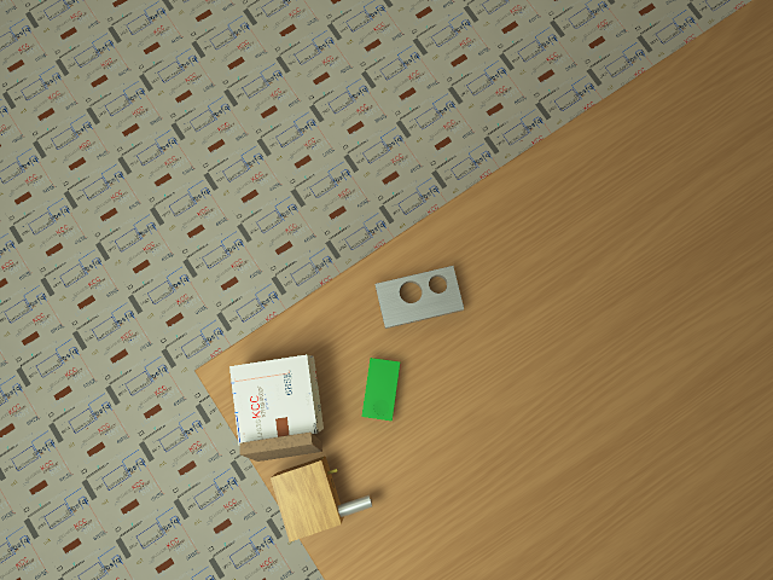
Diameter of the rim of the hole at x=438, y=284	28 mm
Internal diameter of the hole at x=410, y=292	34 mm
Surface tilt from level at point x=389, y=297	0°
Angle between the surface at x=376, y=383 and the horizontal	0°
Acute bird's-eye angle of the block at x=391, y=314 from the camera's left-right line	13°
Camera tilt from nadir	8°
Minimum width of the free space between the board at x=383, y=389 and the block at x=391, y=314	46 mm
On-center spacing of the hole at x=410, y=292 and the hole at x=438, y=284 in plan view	43 mm
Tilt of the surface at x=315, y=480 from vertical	90°
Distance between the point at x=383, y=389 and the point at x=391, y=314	111 mm
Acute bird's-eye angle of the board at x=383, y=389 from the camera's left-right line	82°
